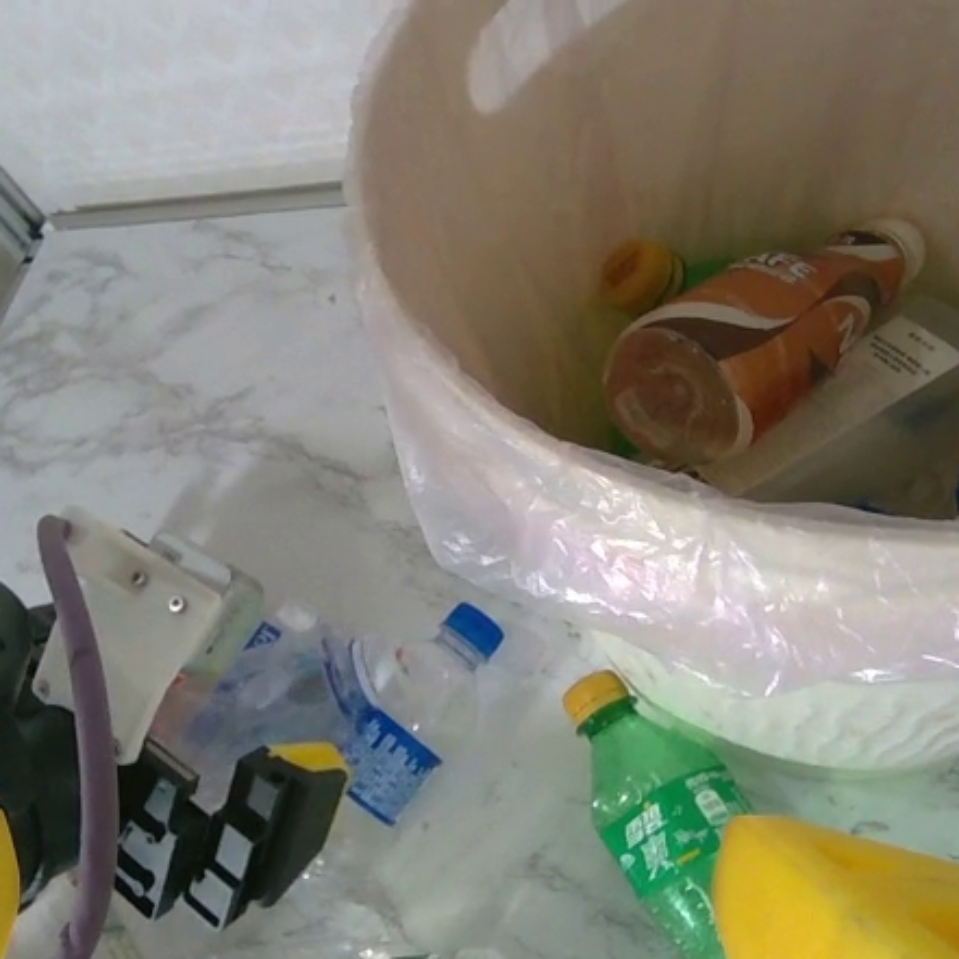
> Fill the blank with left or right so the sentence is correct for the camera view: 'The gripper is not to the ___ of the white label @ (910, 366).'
Right.
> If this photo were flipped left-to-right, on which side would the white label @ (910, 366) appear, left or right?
Left.
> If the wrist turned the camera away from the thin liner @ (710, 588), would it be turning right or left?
Left.
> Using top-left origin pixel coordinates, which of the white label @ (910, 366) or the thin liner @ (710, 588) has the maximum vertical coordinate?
The thin liner.
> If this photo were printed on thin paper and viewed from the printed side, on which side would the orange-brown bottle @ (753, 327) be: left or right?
Right.
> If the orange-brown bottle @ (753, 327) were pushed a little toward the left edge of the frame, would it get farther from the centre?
No.
